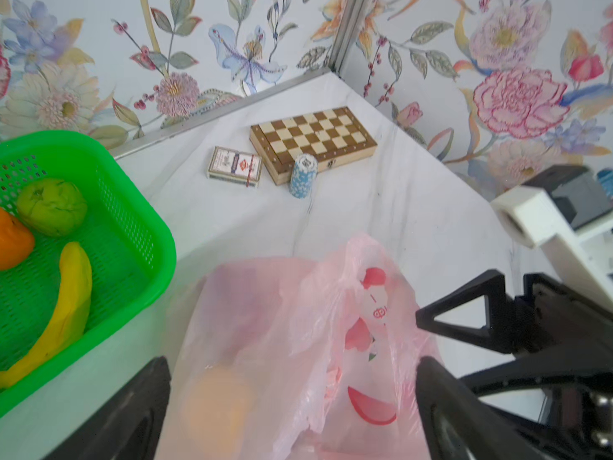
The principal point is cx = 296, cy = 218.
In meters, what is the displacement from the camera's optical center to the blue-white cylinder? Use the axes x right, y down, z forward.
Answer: [0.016, -0.062, 0.467]
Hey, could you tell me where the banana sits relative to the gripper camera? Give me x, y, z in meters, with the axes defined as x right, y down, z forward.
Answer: [-0.252, 0.103, 0.311]
